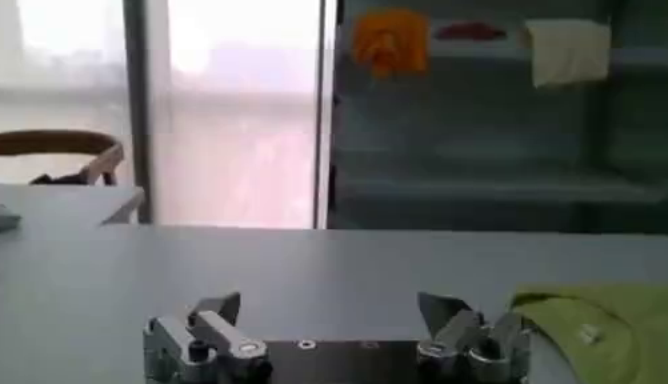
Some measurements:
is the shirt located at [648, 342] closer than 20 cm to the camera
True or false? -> false
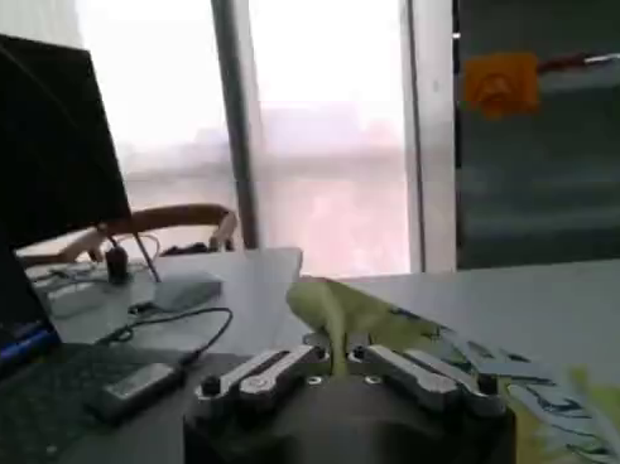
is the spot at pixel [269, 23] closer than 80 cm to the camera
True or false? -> false
